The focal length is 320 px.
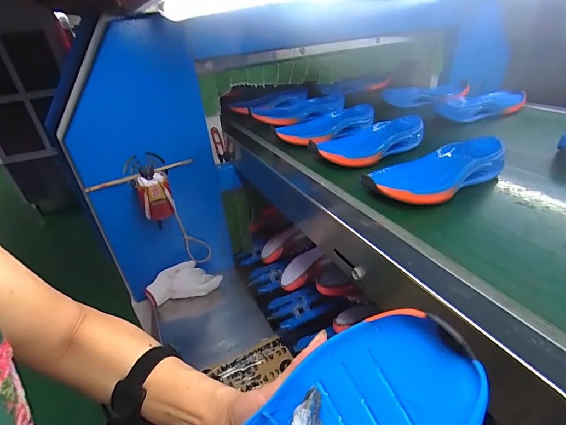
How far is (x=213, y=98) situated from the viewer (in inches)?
28.94

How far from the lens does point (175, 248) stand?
81.2 centimetres

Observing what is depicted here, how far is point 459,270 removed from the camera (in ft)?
1.046

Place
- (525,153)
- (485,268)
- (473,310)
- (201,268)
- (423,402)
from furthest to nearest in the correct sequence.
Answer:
1. (201,268)
2. (525,153)
3. (485,268)
4. (473,310)
5. (423,402)

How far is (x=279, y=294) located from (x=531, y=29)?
3.717ft

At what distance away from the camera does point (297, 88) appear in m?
0.922

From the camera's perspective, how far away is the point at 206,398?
28.4 cm

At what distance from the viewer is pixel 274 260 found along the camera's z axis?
97.0 cm

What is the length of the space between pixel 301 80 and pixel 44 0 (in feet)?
2.002

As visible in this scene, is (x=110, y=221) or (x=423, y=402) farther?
(x=110, y=221)

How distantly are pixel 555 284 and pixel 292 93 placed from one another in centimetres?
76.9

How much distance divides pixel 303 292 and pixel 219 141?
445mm

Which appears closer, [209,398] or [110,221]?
[209,398]

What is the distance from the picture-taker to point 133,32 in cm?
59.8

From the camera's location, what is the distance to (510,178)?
486 millimetres

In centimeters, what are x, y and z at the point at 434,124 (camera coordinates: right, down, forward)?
(33.8, -19.7, 70.6)

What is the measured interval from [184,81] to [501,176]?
24.07 inches

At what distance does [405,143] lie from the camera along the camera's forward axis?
58.6 cm

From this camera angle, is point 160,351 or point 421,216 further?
point 421,216

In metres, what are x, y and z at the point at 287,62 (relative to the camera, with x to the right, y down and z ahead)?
(0.010, -0.363, 0.767)

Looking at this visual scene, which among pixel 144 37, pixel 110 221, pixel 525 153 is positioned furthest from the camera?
pixel 110 221

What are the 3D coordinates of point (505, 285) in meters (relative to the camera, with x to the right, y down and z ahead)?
(0.214, 0.070, 0.305)

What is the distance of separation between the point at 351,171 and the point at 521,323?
0.334 meters
